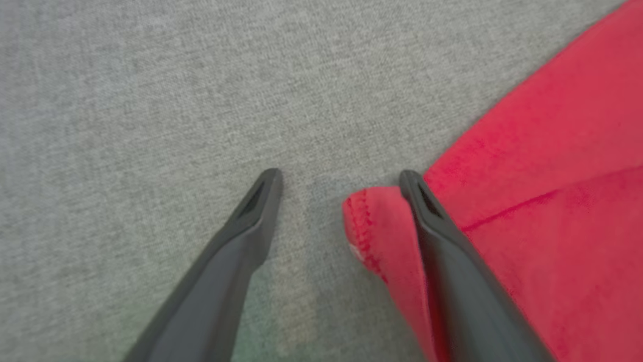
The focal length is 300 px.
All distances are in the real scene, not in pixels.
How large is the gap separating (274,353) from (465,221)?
71 millimetres

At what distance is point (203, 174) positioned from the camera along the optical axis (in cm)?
9.9

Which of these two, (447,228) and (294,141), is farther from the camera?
(294,141)

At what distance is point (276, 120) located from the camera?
0.102 meters

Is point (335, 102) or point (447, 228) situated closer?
point (447, 228)

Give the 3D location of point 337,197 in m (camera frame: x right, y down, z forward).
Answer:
(0.005, 0.005, 0.099)

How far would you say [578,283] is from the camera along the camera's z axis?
0.303 feet

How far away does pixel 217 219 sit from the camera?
97 millimetres

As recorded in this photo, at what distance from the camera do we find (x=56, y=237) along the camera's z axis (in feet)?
0.309

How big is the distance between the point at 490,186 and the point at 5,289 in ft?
0.517

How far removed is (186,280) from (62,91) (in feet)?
0.284

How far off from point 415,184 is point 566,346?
0.068 m

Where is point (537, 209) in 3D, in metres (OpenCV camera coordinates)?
(0.071, 0.010, 0.096)

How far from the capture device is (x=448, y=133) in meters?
0.103

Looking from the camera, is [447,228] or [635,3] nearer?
[447,228]

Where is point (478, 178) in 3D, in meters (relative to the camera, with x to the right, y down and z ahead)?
(0.053, -0.001, 0.099)

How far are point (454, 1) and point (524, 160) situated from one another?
68mm

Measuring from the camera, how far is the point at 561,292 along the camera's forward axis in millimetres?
91

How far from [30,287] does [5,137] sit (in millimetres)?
51

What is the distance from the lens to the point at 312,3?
0.110 metres

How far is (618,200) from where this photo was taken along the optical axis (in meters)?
0.097
